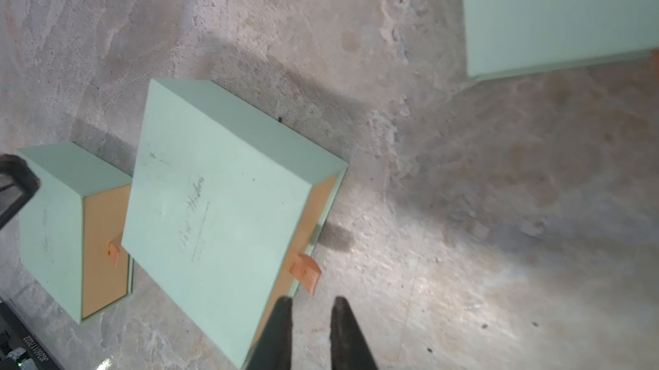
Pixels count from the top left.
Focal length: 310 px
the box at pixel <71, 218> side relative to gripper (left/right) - left
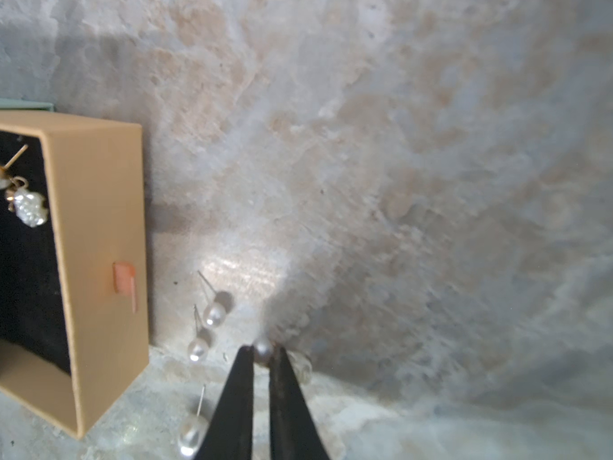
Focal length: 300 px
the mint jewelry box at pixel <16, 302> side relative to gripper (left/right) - left
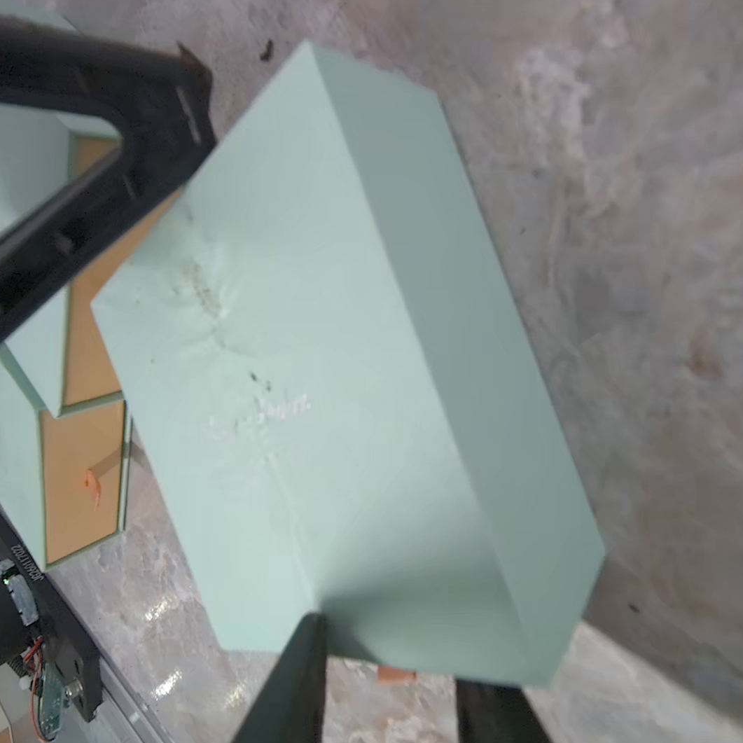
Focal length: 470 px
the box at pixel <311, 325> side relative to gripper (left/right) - left
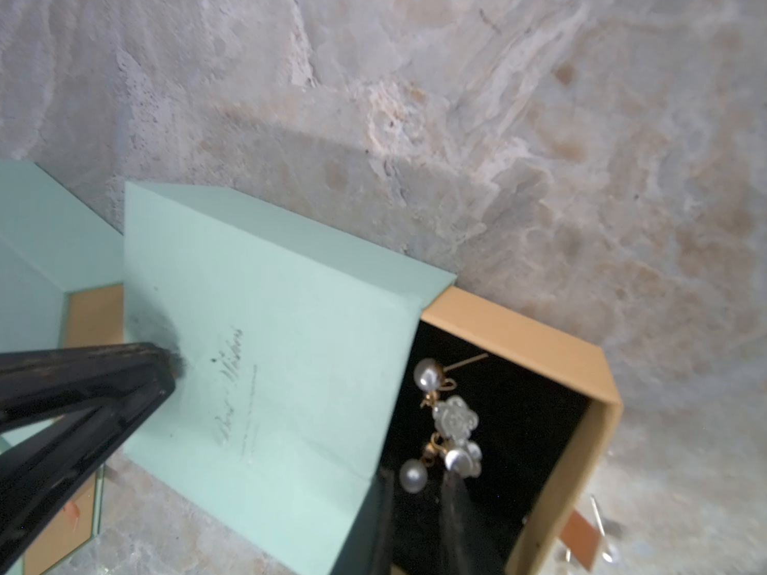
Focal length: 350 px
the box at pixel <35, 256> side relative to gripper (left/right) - left
